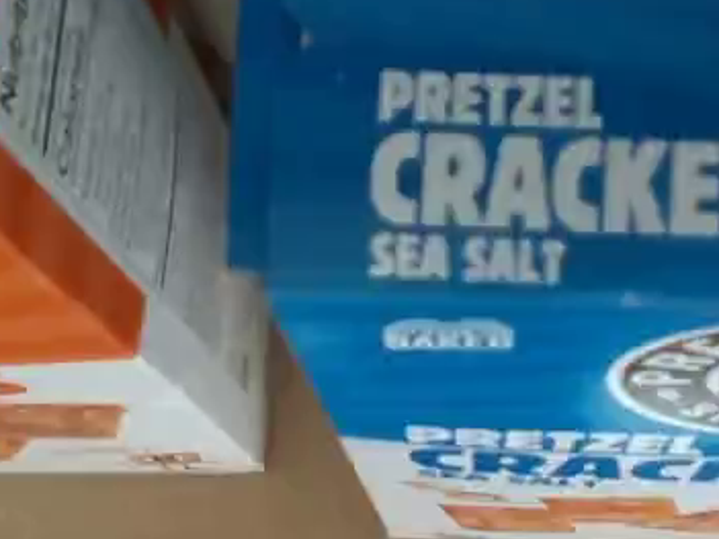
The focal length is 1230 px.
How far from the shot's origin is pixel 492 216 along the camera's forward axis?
142mm

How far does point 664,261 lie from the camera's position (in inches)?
5.50

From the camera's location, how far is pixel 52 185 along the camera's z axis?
191 mm

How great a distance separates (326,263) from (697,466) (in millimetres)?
116

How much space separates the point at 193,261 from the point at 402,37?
13.5cm

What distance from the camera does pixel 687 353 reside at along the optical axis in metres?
0.158

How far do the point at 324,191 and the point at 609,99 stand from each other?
0.035m

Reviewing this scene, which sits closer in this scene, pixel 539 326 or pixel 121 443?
pixel 539 326

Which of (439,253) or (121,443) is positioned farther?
(121,443)

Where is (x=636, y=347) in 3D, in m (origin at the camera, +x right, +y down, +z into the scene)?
(0.035, 0.010, 0.155)

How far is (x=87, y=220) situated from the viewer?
206 millimetres

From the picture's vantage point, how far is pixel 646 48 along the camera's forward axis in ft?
0.480

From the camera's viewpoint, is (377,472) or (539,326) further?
(377,472)

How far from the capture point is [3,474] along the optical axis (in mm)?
349

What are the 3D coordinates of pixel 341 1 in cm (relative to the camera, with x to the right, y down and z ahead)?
(-0.2, -3.2, 15.1)

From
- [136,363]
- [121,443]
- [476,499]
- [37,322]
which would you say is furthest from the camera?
[121,443]

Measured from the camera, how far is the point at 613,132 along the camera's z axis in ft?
0.471

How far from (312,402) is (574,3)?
0.714 ft

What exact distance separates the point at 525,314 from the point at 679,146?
0.087 feet

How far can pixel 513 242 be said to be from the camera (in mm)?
141

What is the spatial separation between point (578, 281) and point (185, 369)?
0.440 ft

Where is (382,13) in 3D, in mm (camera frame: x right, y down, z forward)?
(3, -30, 150)

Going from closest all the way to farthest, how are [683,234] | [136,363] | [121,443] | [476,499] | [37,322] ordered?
[683,234] → [37,322] → [136,363] → [476,499] → [121,443]
